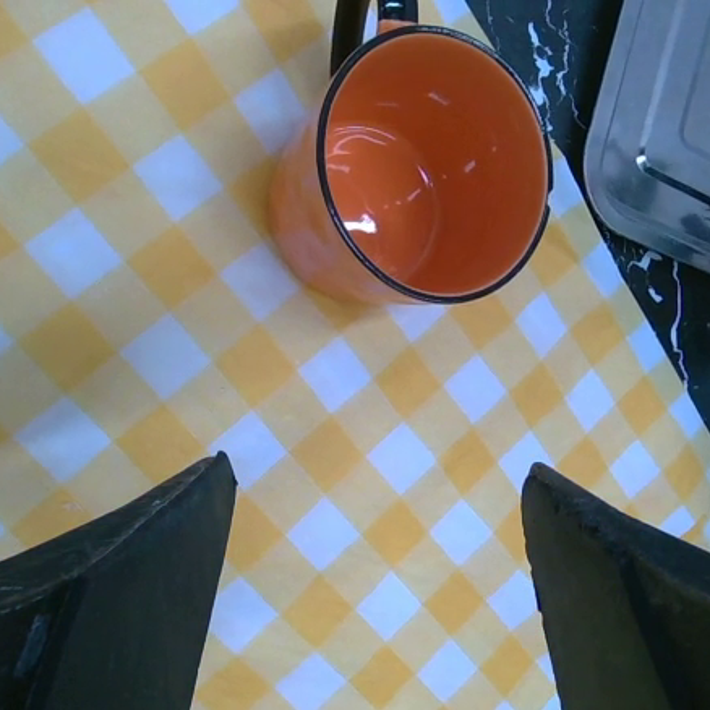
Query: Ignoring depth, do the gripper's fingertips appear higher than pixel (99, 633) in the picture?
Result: Yes.
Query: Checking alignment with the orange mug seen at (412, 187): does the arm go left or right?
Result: The orange mug seen at (412, 187)? right.
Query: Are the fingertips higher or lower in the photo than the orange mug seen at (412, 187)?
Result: In the photo, the fingertips appear lower than the orange mug seen at (412, 187).
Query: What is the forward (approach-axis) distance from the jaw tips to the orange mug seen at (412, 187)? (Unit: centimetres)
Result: Roughly 17.4 centimetres.
